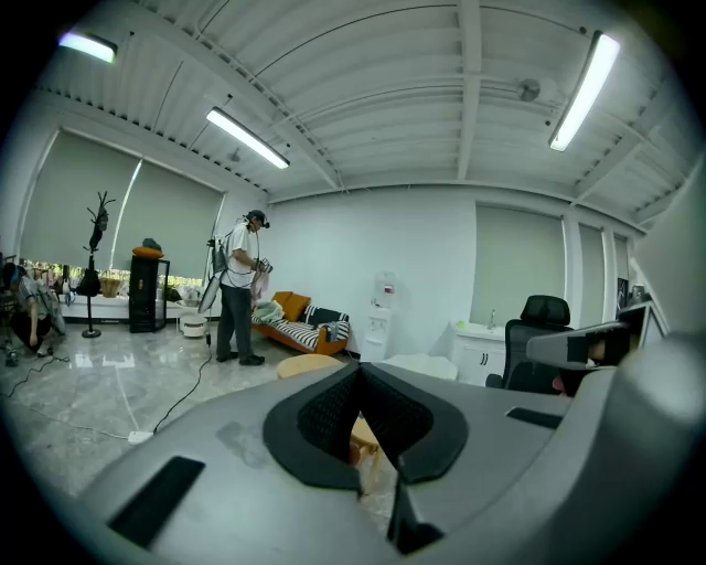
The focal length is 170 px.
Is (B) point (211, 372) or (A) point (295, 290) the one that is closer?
(B) point (211, 372)

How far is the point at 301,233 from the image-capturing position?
9.264 ft

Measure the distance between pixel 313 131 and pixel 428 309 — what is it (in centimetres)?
257.1

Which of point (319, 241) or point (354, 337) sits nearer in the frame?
point (354, 337)

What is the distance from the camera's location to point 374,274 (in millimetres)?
2285

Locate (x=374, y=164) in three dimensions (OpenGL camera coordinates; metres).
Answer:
(0.277, 1.650, -2.011)

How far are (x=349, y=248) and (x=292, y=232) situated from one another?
48.60 inches

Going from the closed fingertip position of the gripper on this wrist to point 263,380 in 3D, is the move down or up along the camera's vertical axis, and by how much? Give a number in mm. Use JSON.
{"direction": "down", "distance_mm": 894}

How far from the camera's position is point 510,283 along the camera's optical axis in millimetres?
1623

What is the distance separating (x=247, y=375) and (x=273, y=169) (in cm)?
294.2

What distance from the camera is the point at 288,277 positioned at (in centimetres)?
287.6

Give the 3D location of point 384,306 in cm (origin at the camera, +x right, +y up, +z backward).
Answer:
(36.4, -27.1, -199.4)

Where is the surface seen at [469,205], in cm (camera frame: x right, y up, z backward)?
(150.7, 102.8, -181.6)

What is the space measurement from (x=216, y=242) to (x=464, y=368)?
2.76m

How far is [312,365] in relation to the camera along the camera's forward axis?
1.13 m

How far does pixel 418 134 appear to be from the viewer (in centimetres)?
136.5

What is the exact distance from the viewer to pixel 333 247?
100.47 inches

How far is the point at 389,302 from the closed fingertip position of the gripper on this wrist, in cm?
193.0

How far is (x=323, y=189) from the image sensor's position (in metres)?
2.54

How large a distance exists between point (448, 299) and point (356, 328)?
1291 mm

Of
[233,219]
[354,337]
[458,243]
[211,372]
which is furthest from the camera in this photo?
[233,219]

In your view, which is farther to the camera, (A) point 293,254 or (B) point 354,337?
(A) point 293,254

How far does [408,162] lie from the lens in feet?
6.05

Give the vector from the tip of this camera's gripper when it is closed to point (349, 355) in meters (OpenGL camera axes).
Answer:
(-0.087, -1.015, -2.243)

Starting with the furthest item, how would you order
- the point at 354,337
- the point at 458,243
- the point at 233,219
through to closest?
the point at 233,219, the point at 354,337, the point at 458,243

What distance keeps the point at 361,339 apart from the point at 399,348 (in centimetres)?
55.4

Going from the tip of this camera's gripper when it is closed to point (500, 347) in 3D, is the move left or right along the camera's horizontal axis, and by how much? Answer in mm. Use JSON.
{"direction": "right", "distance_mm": 1413}
